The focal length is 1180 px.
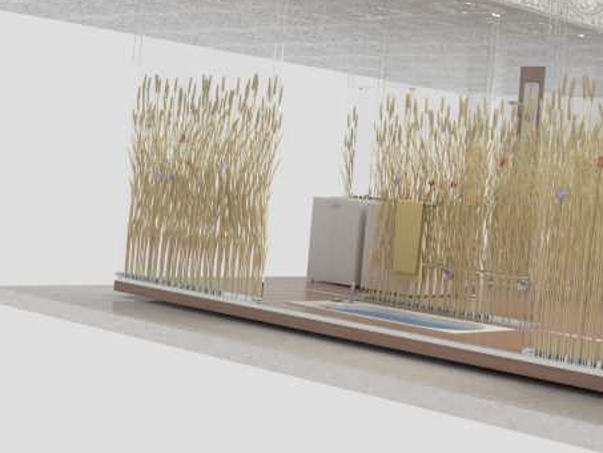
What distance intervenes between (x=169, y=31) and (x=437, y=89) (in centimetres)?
227

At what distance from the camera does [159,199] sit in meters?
9.86

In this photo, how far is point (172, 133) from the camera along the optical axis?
976cm

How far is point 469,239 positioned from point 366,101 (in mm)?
2959

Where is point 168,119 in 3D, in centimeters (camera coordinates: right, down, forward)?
(-108, -88, 981)

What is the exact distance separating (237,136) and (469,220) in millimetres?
1897

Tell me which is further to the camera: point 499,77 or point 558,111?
point 499,77

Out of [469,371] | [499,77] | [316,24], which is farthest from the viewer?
[316,24]

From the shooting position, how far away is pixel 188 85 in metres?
9.63

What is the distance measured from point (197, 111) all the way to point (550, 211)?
3.52 metres

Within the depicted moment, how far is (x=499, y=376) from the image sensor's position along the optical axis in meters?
7.34

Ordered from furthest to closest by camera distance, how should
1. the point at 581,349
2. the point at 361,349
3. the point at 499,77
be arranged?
the point at 499,77 > the point at 361,349 > the point at 581,349

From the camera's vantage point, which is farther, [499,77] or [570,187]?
[499,77]

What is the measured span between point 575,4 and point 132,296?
16.4ft

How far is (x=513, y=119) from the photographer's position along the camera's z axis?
8.77 metres

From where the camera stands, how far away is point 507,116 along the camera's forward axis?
8.81 meters

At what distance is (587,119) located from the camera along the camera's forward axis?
683 cm

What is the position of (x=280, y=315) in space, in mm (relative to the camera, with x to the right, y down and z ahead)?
(-151, 648, 8772)

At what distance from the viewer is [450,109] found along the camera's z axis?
9.22 metres

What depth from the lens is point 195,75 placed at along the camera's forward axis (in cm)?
957

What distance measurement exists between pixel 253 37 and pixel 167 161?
4.51 feet

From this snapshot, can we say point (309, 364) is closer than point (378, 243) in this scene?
Yes

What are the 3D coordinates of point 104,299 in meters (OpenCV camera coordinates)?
(-1.61, 0.59, 10.03)
